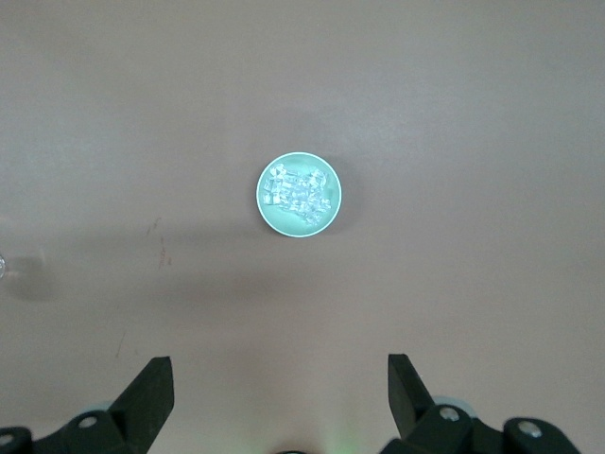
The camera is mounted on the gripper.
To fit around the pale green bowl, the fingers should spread 13.5 cm.
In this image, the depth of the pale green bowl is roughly 60.8 cm.
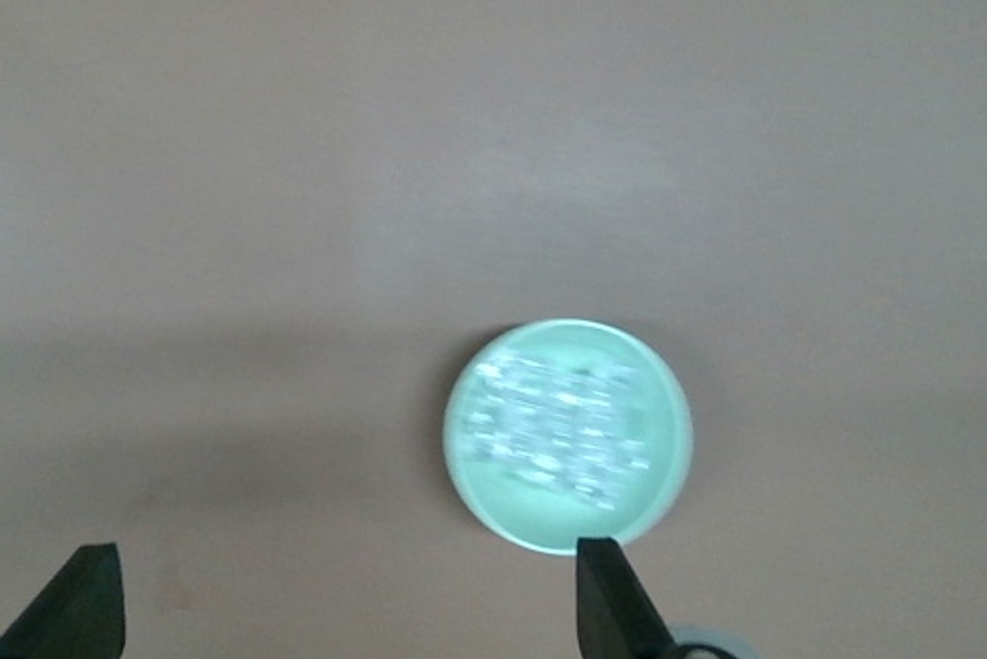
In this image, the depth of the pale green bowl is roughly 45.6 cm.
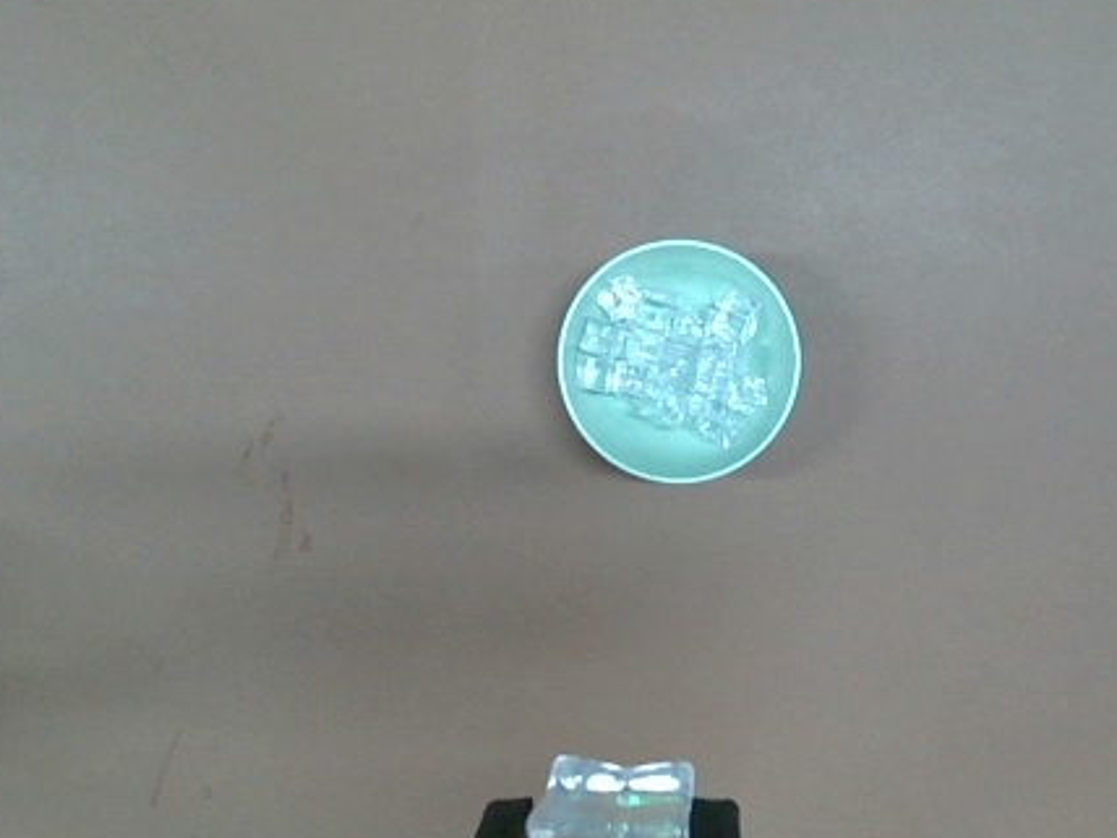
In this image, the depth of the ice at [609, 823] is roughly 15.7 cm.
